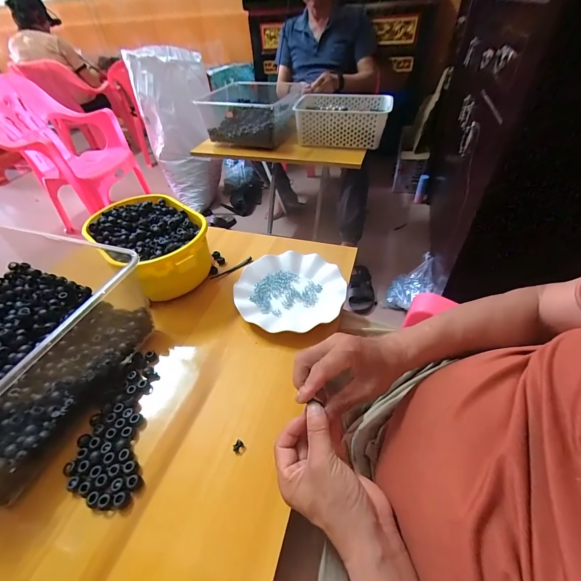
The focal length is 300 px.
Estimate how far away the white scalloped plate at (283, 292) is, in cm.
50.5
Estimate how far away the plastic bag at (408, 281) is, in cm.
108.3
